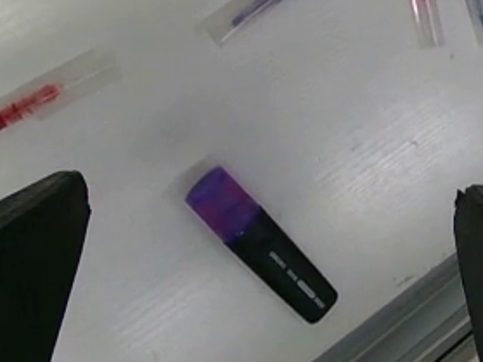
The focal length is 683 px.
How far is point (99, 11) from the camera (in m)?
0.33
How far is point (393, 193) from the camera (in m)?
0.41
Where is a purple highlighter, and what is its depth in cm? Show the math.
Location: (260, 246)
Edge pixels: (245, 264), (280, 228)
Size in the image = sqrt((280 - 245)**2 + (264 - 228)**2) = 50 px
Physical size ~ 2.6 cm
Depth = focal length * physical size / size in the image = 683 * 2.6 / 50 = 35.5 cm
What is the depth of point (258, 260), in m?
0.36
